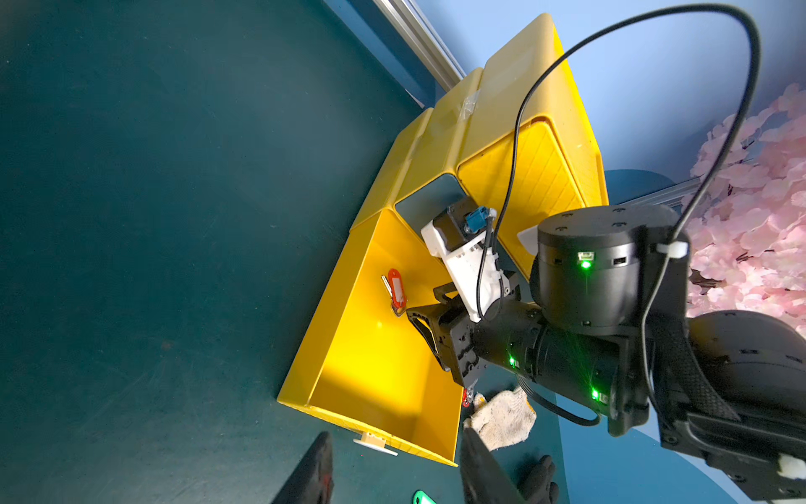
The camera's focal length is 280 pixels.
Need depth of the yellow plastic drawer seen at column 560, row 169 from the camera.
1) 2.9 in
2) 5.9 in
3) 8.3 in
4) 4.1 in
3
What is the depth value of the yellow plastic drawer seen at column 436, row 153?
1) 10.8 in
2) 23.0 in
1
